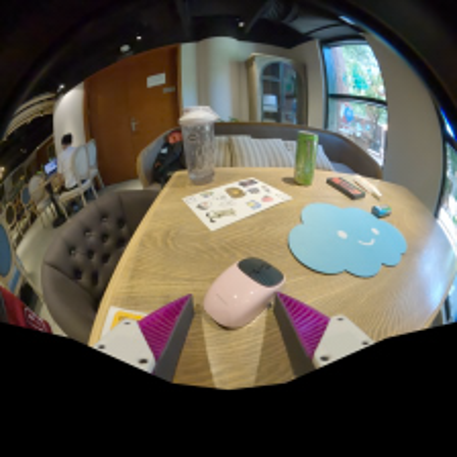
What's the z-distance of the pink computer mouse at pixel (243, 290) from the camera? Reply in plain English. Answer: The pink computer mouse at pixel (243, 290) is at a depth of 17.8 centimetres.
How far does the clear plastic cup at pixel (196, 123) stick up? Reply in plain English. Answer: As it sits, the clear plastic cup at pixel (196, 123) is 20.6 centimetres tall.
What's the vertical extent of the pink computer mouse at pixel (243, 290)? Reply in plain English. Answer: The pink computer mouse at pixel (243, 290) rises 3.3 centimetres from the table.
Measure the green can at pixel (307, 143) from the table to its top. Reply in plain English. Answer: The green can at pixel (307, 143) rises 14.2 centimetres from the table.
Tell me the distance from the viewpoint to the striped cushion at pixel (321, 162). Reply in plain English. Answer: Measured from the camera, the striped cushion at pixel (321, 162) is 112.9 centimetres away.
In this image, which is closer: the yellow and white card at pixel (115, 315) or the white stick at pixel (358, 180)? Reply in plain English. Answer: Comparing the yellow and white card at pixel (115, 315) with the white stick at pixel (358, 180), the nearer to the camera is the yellow and white card.
